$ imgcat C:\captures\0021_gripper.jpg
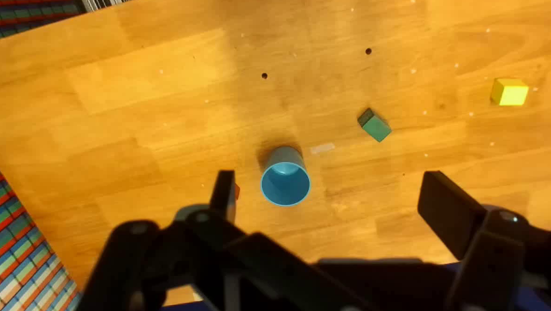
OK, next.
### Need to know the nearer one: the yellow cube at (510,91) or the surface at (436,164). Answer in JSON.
{"value": "yellow cube at (510,91)"}

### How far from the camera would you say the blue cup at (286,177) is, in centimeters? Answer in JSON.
{"value_cm": 61}

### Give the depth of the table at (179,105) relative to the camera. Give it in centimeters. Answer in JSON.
{"value_cm": 58}

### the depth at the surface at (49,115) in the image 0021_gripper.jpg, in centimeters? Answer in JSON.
{"value_cm": 60}

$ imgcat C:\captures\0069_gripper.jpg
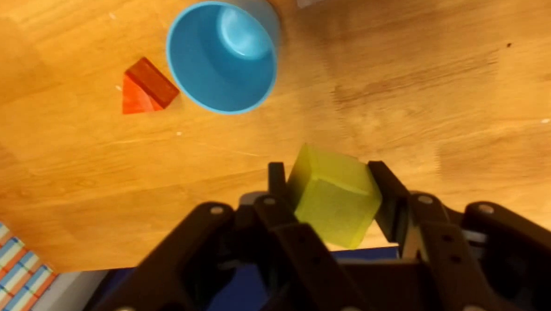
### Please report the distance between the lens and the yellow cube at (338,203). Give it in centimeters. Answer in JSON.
{"value_cm": 14}

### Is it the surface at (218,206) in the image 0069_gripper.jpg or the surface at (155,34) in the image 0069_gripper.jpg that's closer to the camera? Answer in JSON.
{"value": "surface at (218,206) in the image 0069_gripper.jpg"}

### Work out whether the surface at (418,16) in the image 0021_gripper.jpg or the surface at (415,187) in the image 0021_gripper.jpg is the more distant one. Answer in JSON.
{"value": "surface at (415,187) in the image 0021_gripper.jpg"}

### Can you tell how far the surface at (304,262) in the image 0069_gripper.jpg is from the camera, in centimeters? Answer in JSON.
{"value_cm": 9}

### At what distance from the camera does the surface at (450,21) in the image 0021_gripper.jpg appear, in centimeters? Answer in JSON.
{"value_cm": 52}

